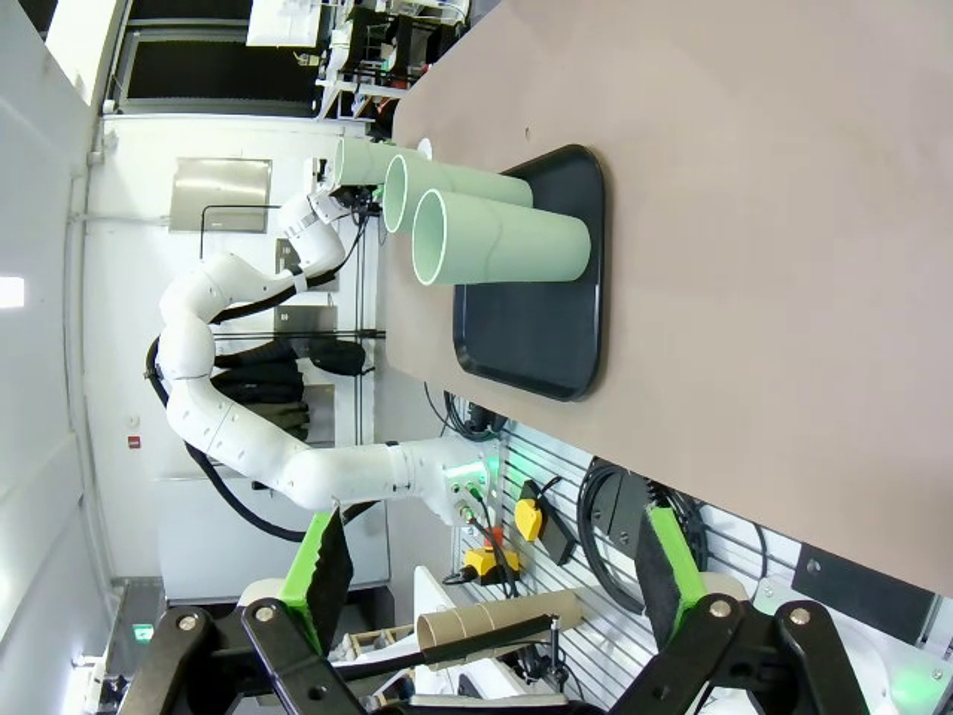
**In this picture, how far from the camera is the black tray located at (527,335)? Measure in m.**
0.633m, roughly.

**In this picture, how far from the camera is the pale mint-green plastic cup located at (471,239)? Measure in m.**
0.449m, roughly.

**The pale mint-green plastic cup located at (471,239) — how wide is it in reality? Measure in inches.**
It measures about 2.9in.

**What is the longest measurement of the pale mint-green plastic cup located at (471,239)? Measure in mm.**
Maybe 172mm.

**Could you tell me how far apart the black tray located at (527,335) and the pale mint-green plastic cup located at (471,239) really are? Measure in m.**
Roughly 0.208m in a straight line.

